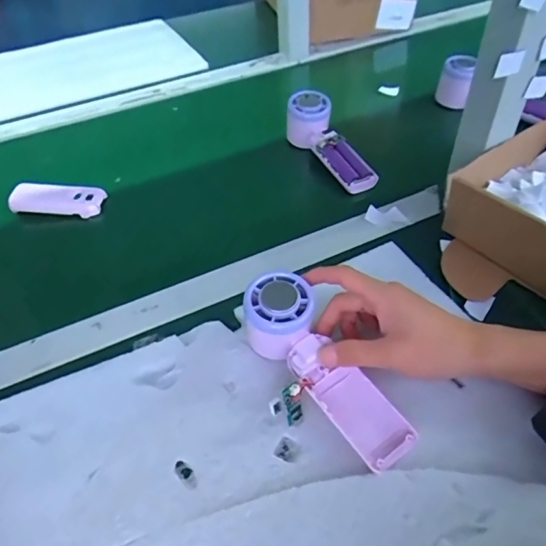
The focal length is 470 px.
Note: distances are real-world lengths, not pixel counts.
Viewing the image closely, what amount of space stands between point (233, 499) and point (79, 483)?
110 mm

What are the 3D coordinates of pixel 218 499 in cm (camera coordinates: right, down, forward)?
(-3.8, 15.5, 31.9)

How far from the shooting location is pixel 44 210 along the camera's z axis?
0.55 m

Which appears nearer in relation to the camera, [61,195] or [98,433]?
[98,433]

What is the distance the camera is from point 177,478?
33.1 cm

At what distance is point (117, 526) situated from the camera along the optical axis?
1.012ft

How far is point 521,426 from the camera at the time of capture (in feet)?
1.11

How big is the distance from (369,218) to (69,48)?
0.66 meters

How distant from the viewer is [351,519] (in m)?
0.30

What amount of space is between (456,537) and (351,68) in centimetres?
81.3

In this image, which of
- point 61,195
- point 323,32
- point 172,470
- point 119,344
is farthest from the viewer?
point 323,32

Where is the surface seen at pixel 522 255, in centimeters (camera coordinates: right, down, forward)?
(23.1, -1.6, 42.9)

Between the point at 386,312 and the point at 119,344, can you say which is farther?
the point at 119,344

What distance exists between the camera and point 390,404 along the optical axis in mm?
344

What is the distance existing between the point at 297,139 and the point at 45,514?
0.49 m

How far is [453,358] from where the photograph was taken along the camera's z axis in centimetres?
34.0

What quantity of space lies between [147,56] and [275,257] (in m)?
0.54

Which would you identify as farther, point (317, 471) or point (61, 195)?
point (61, 195)

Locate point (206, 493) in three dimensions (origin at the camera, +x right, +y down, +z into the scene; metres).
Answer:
(-0.046, 0.153, 0.323)

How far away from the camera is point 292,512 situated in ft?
1.01

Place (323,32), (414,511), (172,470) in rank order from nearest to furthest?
(414,511) < (172,470) < (323,32)

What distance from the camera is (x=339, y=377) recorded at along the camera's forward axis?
1.171ft

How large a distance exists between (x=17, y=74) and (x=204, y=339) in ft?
2.32
